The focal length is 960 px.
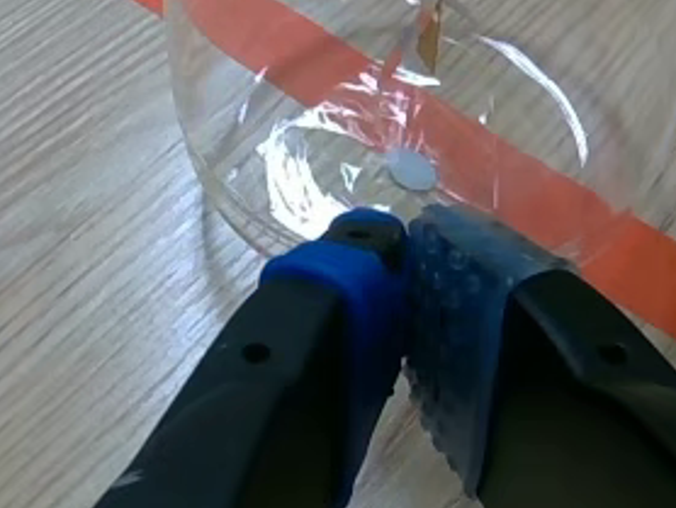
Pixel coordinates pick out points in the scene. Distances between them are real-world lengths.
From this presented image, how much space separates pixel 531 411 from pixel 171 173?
0.393ft

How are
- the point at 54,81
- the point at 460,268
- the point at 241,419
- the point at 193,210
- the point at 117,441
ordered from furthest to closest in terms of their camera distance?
the point at 54,81 > the point at 193,210 > the point at 117,441 > the point at 460,268 > the point at 241,419

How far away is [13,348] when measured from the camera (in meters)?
0.178

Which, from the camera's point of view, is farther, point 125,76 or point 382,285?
point 125,76

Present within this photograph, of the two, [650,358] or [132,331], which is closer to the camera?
[650,358]

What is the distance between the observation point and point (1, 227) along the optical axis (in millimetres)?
194

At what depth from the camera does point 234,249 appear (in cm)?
19.0

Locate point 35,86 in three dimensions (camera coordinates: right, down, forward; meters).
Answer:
(-0.069, -0.038, 0.215)

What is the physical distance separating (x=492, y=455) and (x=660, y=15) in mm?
80

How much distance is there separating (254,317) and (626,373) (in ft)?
0.121

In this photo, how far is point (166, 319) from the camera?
0.595 ft

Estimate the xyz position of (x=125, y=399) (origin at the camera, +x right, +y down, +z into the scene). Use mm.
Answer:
(-38, 26, 172)

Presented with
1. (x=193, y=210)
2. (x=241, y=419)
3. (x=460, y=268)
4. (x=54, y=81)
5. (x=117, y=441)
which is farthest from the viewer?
(x=54, y=81)

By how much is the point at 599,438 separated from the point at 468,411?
25 mm

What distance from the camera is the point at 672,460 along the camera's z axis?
0.252ft

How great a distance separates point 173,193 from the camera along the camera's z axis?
19.8 cm

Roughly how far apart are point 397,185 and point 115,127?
84 millimetres

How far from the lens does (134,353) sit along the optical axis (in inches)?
6.99

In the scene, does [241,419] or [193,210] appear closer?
[241,419]

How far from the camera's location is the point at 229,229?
19.2 cm

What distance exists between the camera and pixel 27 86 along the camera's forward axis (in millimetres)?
216

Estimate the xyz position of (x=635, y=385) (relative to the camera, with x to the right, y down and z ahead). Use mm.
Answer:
(27, 12, 86)

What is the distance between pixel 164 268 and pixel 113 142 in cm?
3.6
